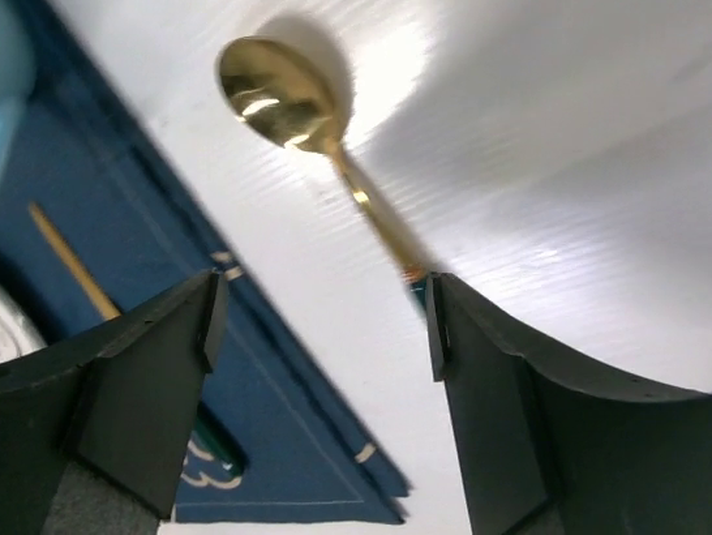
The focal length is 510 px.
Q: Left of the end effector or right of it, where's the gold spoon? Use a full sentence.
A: In this image, the gold spoon sits on the gripper's left.
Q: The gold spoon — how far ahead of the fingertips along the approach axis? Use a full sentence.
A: The gold spoon lies ahead of the gripper tips, along the gripper axis, by 0.061 metres.
